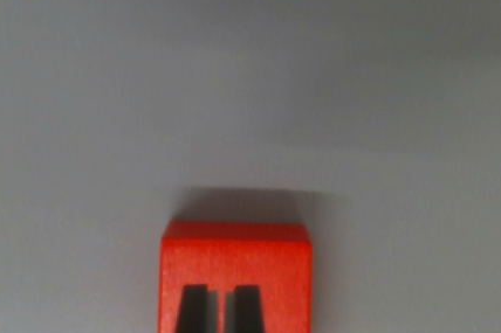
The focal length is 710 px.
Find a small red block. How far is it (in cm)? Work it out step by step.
Location: (220, 255)
Endpoints: (159, 280), (310, 283)
Size in pixels = √((310 - 159)² + (283 - 280)²) = 151 px
Real size ≈ 4.3 cm
Distance = focal length · real size / size in pixels = 710 · 4.3 / 151 = 20.2 cm
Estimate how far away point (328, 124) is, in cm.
22.4
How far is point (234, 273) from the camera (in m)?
0.205
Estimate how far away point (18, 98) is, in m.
0.227
